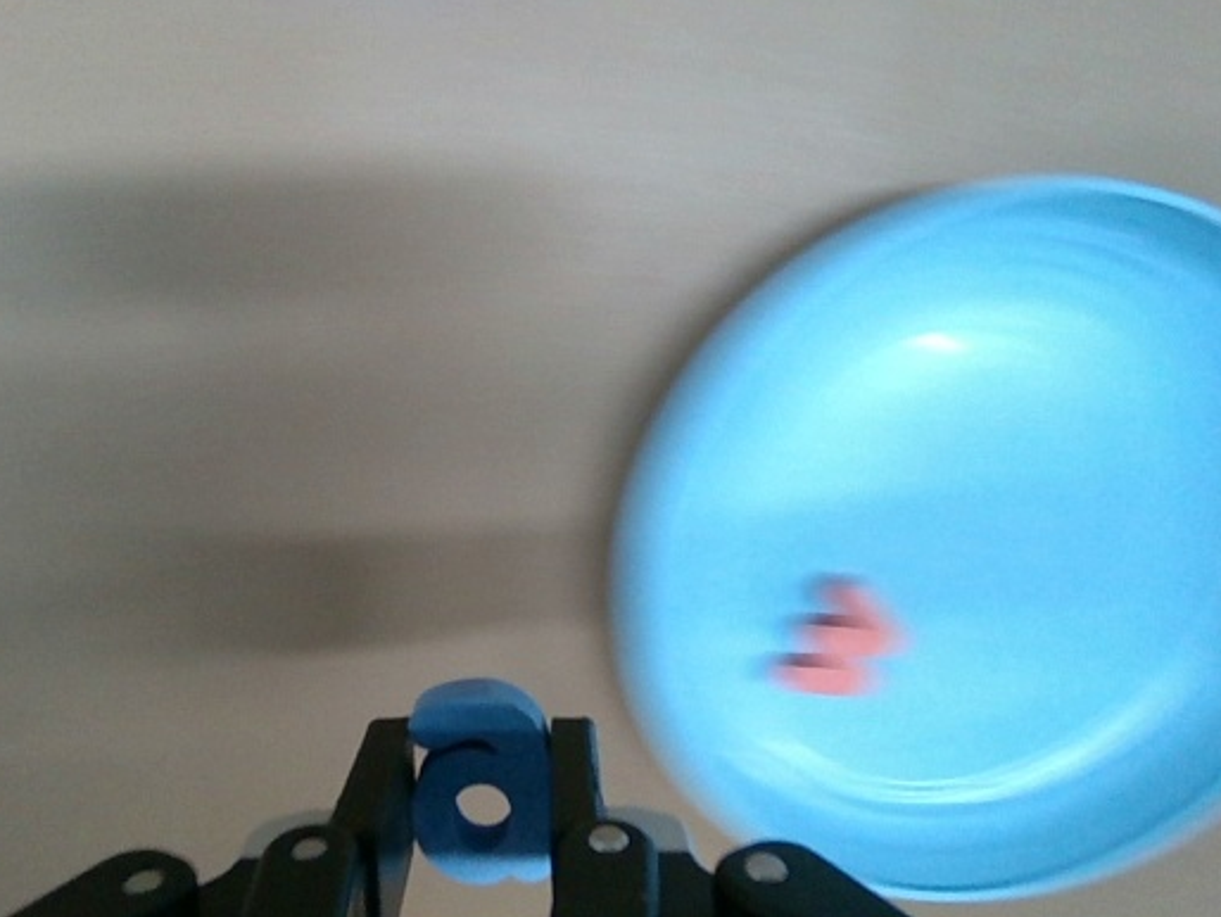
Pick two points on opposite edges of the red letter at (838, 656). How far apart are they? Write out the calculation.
Real span ≈ 3.1 cm
Opposite edges: (818, 692), (873, 595)
Span in the image = √((873 − 818)² + (692 − 595)²) = 112 px
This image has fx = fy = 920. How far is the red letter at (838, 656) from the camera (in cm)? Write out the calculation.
Distance = focal length × real span ÷ span in the image = 920 × 3.1 ÷ 112 = 25.5 cm
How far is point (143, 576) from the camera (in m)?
0.243
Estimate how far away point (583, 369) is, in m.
0.238
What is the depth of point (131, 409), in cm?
23.2
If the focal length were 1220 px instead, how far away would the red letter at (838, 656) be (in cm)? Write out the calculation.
Distance = focal length × real span ÷ span in the image = 1220 × 3.1 ÷ 112 = 33.8 cm
